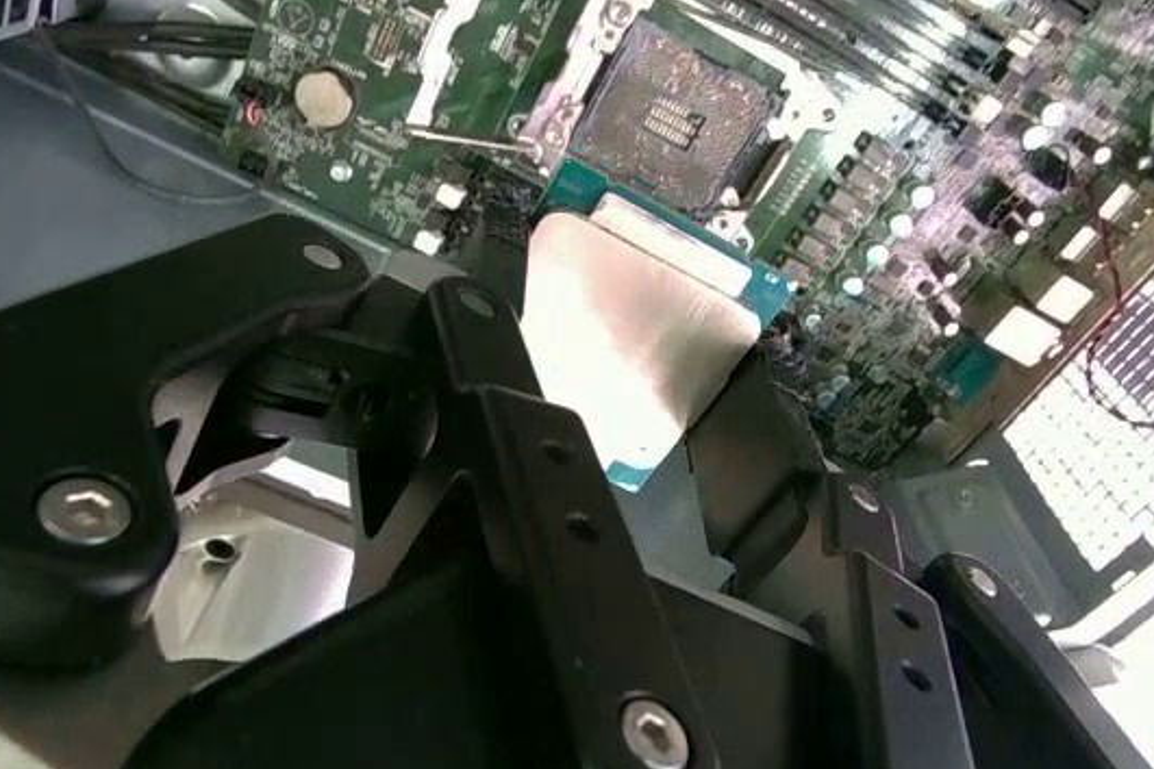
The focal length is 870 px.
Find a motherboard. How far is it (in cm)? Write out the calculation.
Position in the image: (872, 79)
Edge pixels: (237, 162), (1152, 162)
Apparent size = 1152 - 237 = 915 px
Real size ≈ 32.7 cm
Distance from the camera = focal length · real size / apparent size = 870 · 32.7 / 915 = 31.1 cm
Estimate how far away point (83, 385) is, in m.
0.072
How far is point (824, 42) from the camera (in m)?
0.291
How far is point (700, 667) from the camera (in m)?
0.079
